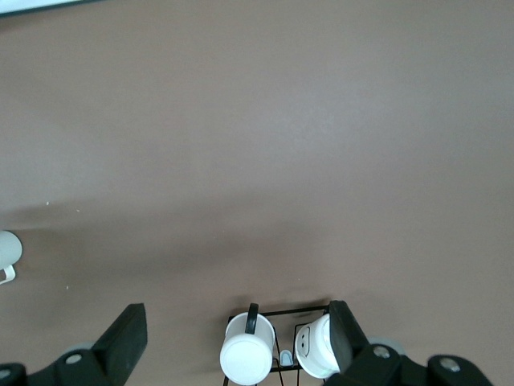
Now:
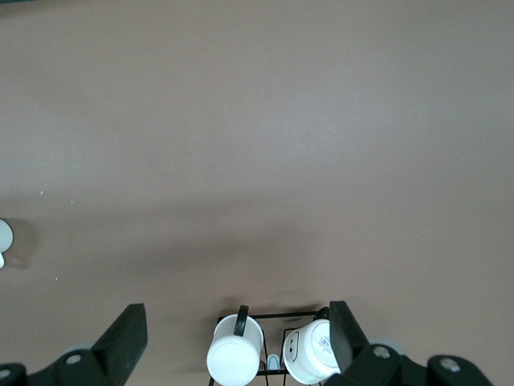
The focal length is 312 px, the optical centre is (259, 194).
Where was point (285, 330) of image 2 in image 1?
[296, 326]
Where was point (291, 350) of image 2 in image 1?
[303, 345]
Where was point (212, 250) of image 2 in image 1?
[219, 250]
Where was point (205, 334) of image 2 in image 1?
[217, 334]
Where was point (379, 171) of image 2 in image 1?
[381, 162]
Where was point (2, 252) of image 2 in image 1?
[13, 264]
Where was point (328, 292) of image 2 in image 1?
[336, 286]
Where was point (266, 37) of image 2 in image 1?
[260, 35]
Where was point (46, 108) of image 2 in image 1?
[47, 119]
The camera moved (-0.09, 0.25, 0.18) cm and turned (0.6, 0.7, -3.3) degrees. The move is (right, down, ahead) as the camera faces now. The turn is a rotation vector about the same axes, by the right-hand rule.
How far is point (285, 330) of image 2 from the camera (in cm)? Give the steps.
In image 1: (296, 326)
Lens distortion: small
Without the rotation = (296, 326) rotated by (-0.6, -0.7, 3.3) degrees = (285, 332)
Shift in y = 332 − 330 = 2 px, too small to triangulate
Estimated depth ≈ 65.0 cm
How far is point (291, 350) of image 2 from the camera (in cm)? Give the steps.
In image 1: (303, 345)
Lens distortion: small
Without the rotation = (303, 345) rotated by (-0.6, -0.7, 3.3) degrees = (290, 351)
Shift in x = 290 − 291 = -1 px, too small to triangulate
Estimated depth ≈ 55.2 cm
